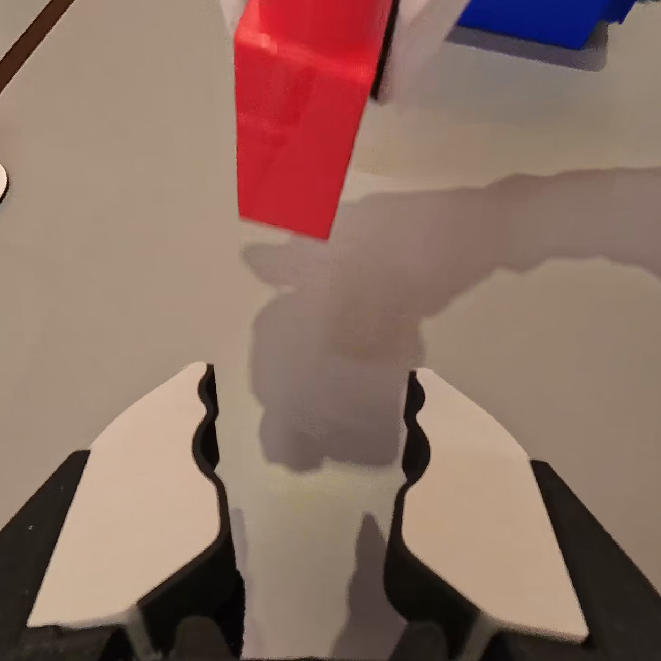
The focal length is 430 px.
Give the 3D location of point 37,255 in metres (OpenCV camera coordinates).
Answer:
(-0.200, -0.047, 0.298)

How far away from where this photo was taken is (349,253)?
1.040ft

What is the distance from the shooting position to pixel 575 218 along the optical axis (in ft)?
1.139

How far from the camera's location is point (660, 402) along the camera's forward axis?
10.76 inches

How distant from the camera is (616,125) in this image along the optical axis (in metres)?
0.403

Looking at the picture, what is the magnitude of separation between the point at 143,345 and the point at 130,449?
19.9 centimetres

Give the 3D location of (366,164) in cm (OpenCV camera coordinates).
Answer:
(2.6, -12.2, 36.2)

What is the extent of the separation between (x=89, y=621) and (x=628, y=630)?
0.076 metres

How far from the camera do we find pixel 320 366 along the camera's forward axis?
27.0 cm

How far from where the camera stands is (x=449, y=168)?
0.365m

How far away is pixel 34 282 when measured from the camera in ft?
0.940

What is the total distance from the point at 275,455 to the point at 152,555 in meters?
0.180

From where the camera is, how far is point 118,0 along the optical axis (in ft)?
1.462

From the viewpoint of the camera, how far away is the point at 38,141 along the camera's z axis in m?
0.351

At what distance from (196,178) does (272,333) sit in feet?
0.475

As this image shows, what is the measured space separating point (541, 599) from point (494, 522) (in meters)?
0.015

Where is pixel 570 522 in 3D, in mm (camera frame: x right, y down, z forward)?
(43, 35, 74)

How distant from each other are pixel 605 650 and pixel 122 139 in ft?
1.342
